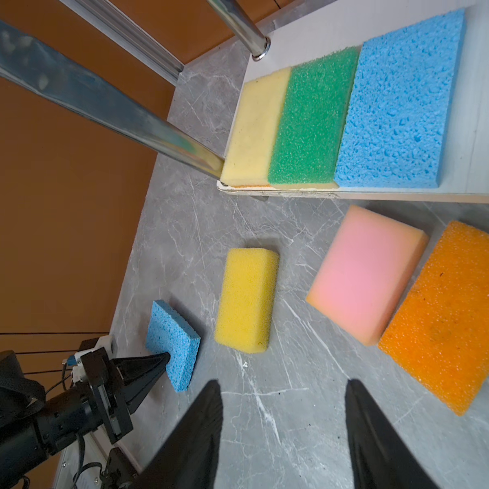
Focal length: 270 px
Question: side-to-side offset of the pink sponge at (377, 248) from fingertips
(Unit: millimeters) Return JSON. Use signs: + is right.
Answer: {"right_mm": 84}

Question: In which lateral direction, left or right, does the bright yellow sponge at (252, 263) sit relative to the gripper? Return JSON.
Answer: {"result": "left"}

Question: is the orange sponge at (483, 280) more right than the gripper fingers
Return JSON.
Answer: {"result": true}

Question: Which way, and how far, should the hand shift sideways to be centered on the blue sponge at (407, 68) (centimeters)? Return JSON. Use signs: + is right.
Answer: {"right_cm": 9.7}

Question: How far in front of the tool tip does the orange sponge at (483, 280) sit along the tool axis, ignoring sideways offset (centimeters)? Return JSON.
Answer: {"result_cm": 9.7}

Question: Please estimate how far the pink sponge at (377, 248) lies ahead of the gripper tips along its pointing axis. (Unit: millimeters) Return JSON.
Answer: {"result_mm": 145}

